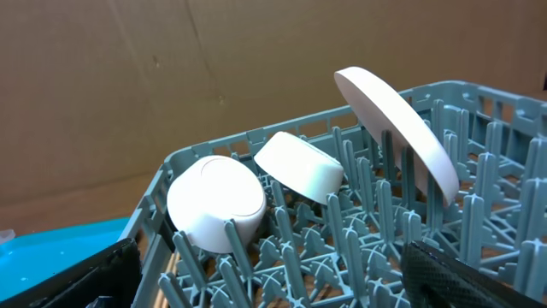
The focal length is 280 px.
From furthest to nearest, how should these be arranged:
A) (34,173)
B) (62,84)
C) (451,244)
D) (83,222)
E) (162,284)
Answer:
(34,173) > (62,84) > (83,222) > (451,244) > (162,284)

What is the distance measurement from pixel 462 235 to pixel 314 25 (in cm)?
44.2

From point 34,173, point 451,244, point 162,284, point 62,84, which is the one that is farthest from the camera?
point 34,173

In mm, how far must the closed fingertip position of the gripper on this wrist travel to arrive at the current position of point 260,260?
243

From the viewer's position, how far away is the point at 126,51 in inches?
22.26

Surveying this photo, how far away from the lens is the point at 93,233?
486 mm

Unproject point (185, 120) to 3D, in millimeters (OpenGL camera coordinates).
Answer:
(-191, 74, -623)

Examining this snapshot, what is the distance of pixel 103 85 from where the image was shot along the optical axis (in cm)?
59.7

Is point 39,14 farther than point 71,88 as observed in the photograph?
No

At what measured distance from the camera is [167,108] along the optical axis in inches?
24.12

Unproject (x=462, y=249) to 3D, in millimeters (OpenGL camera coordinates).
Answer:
(175, -88, -250)

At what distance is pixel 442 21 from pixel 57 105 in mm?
829

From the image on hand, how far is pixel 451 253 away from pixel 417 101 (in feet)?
0.900

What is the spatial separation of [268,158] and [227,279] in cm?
14.5

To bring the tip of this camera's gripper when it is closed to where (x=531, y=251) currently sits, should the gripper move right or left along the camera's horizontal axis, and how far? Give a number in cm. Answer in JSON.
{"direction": "right", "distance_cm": 16.7}

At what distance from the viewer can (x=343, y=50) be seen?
55.3 cm

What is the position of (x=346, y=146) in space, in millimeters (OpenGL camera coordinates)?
(103, 9, -378)

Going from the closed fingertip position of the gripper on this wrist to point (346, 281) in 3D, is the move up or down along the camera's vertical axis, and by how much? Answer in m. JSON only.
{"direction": "down", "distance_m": 0.095}

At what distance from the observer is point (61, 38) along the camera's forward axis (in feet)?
1.831

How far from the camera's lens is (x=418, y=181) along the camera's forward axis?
1.087 feet

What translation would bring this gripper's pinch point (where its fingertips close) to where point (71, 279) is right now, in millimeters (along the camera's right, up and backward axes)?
(-47, 5, 30)

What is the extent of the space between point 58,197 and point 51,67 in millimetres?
324

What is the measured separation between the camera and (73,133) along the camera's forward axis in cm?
64.7

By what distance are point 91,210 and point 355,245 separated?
0.571 meters

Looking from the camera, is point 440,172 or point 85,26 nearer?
point 440,172

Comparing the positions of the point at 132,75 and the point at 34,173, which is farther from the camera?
the point at 34,173

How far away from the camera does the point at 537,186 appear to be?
222mm
